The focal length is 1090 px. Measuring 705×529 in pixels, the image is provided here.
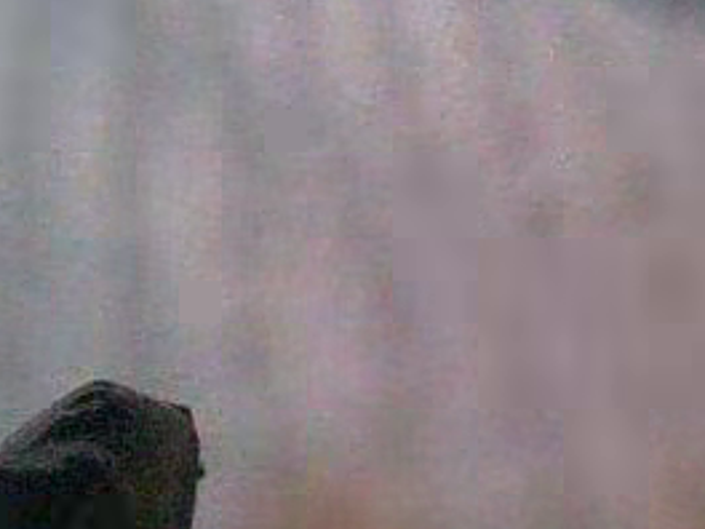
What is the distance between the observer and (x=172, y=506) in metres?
0.10

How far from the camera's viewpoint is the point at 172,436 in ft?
0.32

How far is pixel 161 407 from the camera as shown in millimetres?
102

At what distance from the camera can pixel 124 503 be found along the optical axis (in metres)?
0.08

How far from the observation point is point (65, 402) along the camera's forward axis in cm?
9.8
